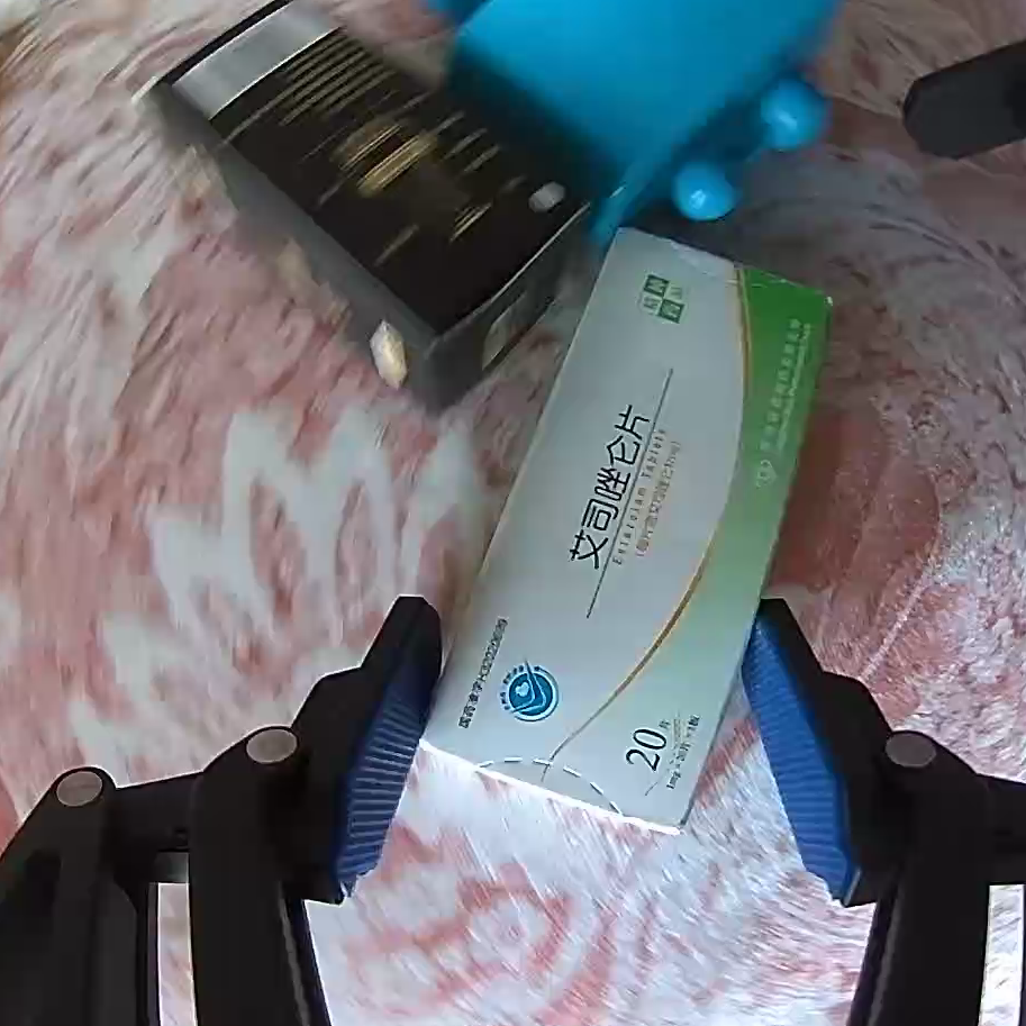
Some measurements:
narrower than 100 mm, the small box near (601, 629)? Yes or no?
yes
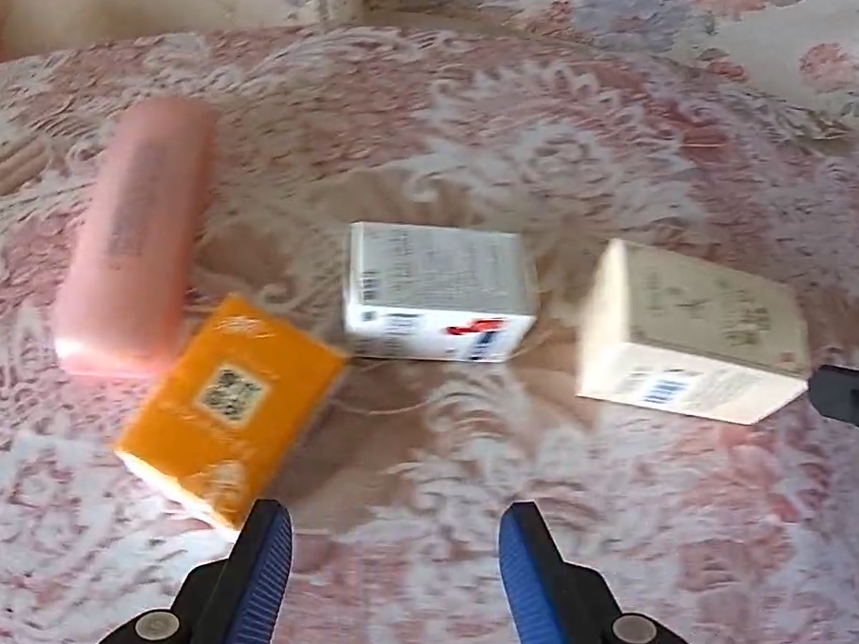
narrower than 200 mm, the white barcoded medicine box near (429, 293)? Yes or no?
yes
